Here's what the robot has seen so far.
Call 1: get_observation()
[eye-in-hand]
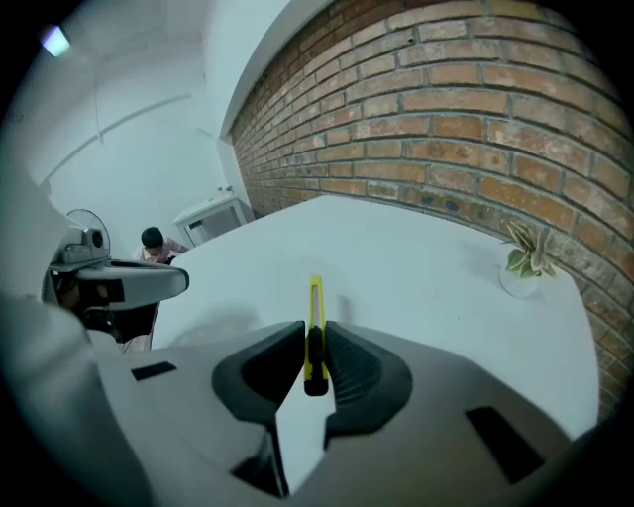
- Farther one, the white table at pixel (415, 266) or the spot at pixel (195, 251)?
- The spot at pixel (195, 251).
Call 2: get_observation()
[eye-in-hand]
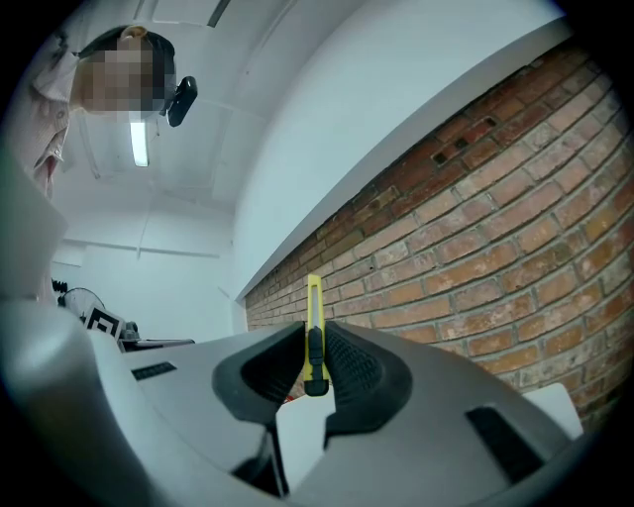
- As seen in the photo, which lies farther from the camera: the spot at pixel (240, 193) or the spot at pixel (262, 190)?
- The spot at pixel (240, 193).
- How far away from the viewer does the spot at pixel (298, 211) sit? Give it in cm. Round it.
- About 59 cm.
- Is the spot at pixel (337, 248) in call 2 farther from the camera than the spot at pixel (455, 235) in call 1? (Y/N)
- Y.
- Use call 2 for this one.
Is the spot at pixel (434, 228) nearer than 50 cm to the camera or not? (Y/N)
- Y.
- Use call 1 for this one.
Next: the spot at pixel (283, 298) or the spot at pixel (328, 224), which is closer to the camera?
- The spot at pixel (283, 298).
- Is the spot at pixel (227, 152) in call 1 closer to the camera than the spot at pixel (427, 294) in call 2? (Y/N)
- N.
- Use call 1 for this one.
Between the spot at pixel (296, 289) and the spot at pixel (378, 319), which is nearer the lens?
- The spot at pixel (378, 319).
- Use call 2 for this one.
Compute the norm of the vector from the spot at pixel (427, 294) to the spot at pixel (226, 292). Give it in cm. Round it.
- About 233 cm.
